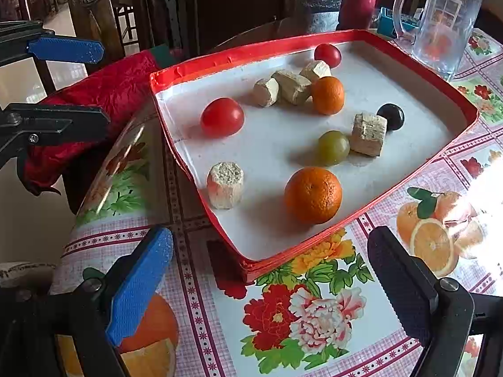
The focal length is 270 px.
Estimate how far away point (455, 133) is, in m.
0.254
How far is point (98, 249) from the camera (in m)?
0.150
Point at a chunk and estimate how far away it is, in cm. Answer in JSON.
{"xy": [224, 185], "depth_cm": 16.1}
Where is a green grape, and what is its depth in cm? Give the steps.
Location: (333, 148)
Edges: (316, 146), (349, 151)
Apparent size = sqrt((349 - 316)**2 + (151 - 146)**2) = 33 px
True size ~ 2.6 cm
Depth = focal length * true size / apparent size = 270 * 2.6 / 33 = 21.3 cm
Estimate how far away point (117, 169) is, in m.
0.201
